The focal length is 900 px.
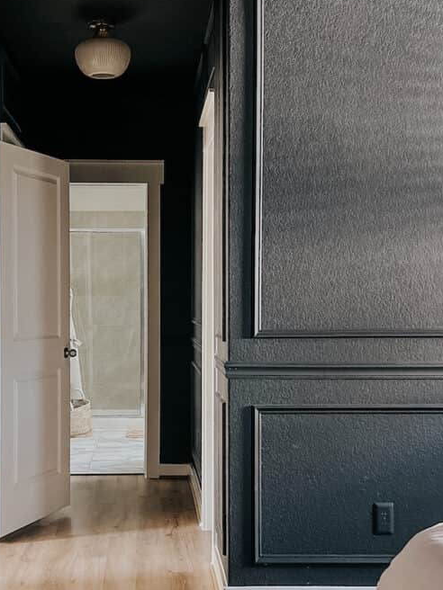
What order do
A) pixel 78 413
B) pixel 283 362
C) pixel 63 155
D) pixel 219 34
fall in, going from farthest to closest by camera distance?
pixel 78 413, pixel 63 155, pixel 219 34, pixel 283 362

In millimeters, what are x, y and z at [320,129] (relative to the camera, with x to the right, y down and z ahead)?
(387, -644, 3582)

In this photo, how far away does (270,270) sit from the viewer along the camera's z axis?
3.54m

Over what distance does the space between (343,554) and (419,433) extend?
0.56m

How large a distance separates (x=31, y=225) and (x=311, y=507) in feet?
7.49

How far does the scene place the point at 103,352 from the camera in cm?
951

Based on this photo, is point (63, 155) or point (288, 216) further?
point (63, 155)

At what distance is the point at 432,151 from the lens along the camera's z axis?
360 cm

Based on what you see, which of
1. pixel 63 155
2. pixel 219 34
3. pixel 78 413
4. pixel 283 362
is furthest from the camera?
pixel 78 413

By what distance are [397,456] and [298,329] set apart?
63 cm

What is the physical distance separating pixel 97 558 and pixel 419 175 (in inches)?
88.4

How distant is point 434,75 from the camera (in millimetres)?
3618

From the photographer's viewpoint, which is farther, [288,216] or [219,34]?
[219,34]

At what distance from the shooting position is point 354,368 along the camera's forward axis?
3.52 meters

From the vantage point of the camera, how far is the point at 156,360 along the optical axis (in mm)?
6237

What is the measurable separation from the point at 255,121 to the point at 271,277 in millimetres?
610

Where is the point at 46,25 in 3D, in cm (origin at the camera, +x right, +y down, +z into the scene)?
(-94, -144, 486)

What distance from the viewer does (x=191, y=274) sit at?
244 inches

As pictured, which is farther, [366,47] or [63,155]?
[63,155]

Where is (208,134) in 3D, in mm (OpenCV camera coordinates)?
(-72, -860, 4889)

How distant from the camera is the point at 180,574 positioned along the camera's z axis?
391 centimetres

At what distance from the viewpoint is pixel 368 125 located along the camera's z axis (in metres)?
3.59

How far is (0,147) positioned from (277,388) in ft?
6.60
